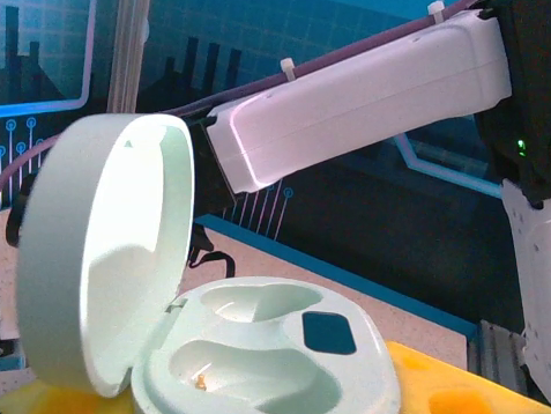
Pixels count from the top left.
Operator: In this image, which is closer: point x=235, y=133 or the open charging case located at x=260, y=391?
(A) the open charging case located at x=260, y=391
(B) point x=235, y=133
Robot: (A)
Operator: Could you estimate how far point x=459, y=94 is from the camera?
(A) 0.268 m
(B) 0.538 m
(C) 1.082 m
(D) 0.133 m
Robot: (A)
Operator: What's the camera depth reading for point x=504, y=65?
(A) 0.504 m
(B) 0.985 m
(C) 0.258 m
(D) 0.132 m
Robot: (C)
